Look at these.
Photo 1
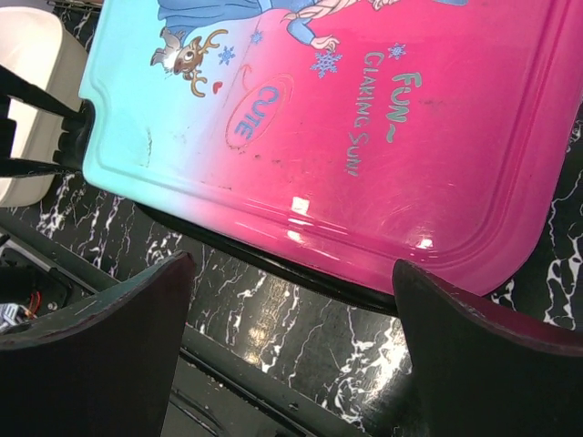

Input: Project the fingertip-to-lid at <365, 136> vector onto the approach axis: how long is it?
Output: 0.090 metres
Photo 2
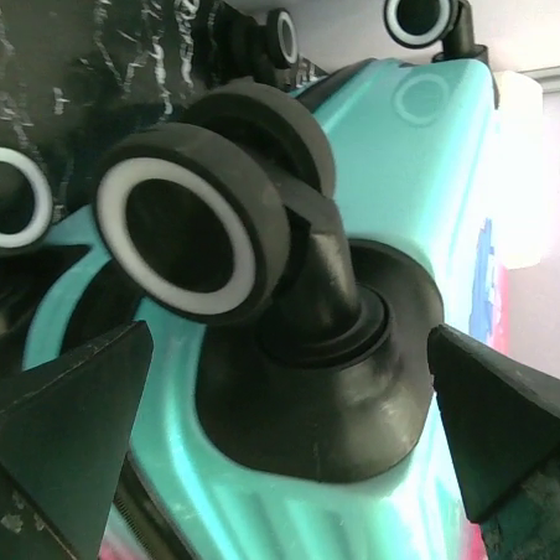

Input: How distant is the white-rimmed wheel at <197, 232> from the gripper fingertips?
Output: 0.048 metres
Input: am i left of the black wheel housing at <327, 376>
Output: yes
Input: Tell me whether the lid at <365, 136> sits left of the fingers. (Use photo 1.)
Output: no
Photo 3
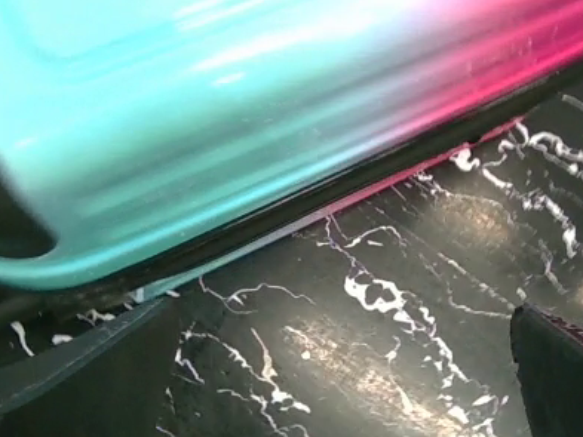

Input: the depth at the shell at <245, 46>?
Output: 0.168 metres
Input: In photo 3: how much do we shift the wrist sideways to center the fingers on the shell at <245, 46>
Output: 0.029 metres left
